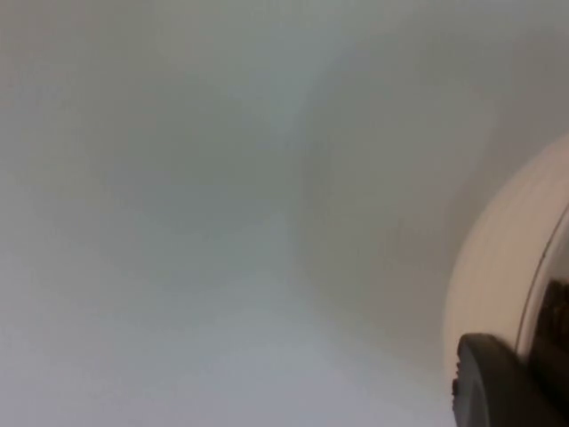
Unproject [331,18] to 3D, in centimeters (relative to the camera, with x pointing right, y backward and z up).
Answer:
(1.5, -19.3, 7.2)

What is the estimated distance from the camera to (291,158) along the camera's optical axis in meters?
0.194

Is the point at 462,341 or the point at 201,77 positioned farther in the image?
the point at 201,77

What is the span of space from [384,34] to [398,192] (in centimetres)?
5.7

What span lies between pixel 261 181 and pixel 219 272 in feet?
0.117

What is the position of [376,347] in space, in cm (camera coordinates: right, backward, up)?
(3.4, -20.9, -4.8)

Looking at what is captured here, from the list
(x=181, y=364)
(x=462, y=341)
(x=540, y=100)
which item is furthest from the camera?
(x=540, y=100)

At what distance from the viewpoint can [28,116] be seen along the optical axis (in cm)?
17.3

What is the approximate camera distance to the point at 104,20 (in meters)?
0.176

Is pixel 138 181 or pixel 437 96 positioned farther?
pixel 437 96

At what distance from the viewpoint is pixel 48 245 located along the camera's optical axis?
17.8cm

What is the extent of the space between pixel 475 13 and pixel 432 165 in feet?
0.191

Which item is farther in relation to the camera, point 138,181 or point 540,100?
point 540,100

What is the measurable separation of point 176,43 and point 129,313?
0.092m

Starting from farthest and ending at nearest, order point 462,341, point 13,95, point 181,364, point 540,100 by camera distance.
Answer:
point 540,100, point 181,364, point 13,95, point 462,341

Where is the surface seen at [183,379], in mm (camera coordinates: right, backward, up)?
(-37, -193, -55)

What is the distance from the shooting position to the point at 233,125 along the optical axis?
18.8 cm

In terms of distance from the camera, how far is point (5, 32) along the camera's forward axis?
16.9cm

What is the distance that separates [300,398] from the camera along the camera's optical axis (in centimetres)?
20.4

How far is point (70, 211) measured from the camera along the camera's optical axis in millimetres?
179

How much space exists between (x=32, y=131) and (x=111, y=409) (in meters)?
0.096

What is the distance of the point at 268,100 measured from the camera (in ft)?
0.624

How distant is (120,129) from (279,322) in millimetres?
87
